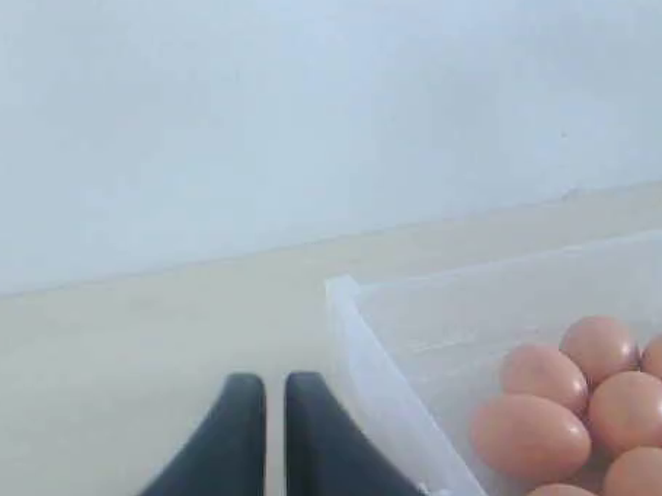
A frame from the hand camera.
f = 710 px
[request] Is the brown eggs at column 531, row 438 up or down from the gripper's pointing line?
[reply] Down
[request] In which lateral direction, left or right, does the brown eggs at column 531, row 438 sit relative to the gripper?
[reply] Right
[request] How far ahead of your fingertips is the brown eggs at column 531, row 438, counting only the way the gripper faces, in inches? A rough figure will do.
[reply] 7 in
